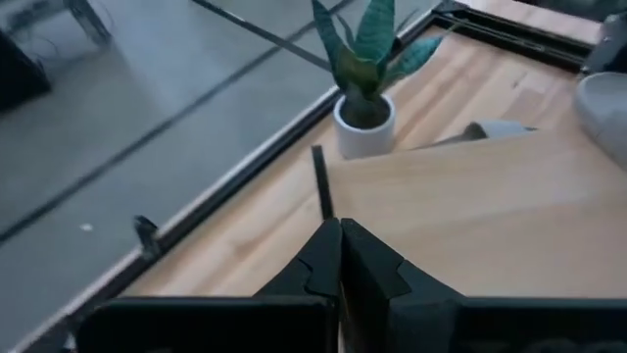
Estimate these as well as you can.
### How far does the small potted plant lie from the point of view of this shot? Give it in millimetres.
374 mm

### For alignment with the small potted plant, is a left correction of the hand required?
no

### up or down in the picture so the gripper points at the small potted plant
up

